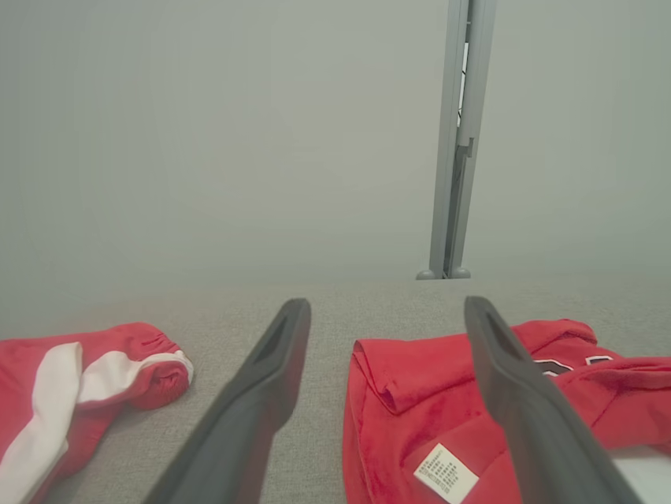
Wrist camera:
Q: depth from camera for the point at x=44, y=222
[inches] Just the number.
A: 30.0
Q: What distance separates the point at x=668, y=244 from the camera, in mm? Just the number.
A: 715
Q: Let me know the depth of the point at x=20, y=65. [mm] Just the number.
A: 659
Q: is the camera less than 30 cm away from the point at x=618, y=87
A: no
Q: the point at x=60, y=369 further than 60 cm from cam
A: no
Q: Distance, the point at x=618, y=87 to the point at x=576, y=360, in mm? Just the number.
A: 597
